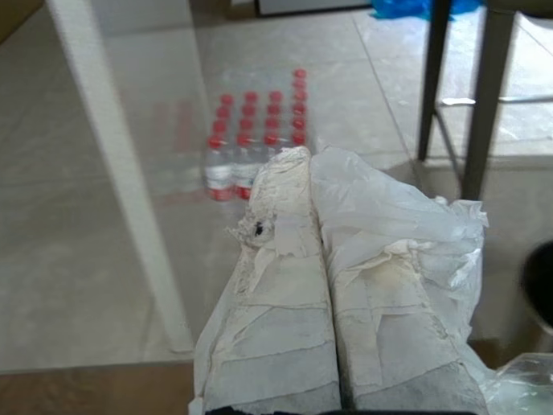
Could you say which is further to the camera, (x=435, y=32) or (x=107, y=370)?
(x=435, y=32)

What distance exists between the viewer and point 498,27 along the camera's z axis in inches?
29.00

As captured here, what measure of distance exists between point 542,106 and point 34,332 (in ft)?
4.795

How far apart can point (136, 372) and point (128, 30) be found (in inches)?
23.18

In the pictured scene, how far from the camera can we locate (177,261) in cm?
86.5

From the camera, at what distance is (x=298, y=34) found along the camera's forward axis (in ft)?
6.976

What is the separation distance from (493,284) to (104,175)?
40.45 inches

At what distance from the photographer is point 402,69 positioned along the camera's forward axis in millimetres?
1802

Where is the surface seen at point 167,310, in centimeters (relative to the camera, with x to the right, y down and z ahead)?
(-18.5, 17.3, 88.5)

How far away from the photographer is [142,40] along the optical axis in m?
0.772

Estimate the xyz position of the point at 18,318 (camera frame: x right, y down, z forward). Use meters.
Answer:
(-0.529, 0.226, 1.061)

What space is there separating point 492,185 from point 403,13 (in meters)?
1.196

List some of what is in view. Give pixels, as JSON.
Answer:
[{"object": "trash bag", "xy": [428, 224]}]

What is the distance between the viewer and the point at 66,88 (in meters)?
1.930

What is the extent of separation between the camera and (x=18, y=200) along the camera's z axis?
138.4cm

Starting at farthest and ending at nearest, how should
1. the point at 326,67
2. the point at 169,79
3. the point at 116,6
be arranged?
the point at 326,67 → the point at 169,79 → the point at 116,6

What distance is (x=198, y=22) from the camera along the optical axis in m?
2.365

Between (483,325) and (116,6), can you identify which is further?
(483,325)
